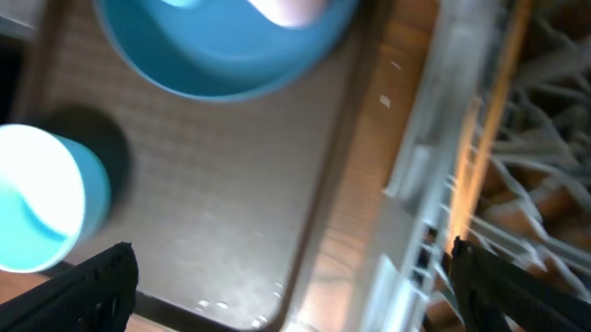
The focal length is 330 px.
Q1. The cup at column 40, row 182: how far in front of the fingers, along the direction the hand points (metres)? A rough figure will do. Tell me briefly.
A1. Around 0.19 m to go.

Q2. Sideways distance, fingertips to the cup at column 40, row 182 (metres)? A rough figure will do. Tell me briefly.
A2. Estimate: 0.24 m left.

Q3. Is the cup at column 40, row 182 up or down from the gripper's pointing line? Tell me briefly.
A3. Shift down.

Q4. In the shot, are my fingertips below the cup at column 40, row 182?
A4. Yes.

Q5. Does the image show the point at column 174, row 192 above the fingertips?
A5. Yes.

